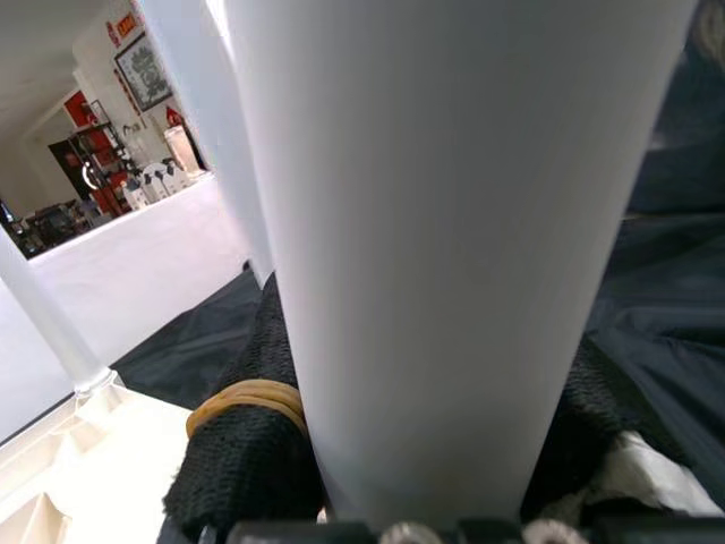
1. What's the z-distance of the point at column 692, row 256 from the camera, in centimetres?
42.6 centimetres.
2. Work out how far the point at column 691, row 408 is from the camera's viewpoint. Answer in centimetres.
29.6 centimetres.
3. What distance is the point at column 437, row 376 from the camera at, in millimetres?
56 millimetres.
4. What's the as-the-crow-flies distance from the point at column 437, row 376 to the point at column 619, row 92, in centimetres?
3.4 centimetres.
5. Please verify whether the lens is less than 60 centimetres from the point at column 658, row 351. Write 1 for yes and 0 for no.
1
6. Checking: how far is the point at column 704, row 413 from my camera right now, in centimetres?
29.1 centimetres.
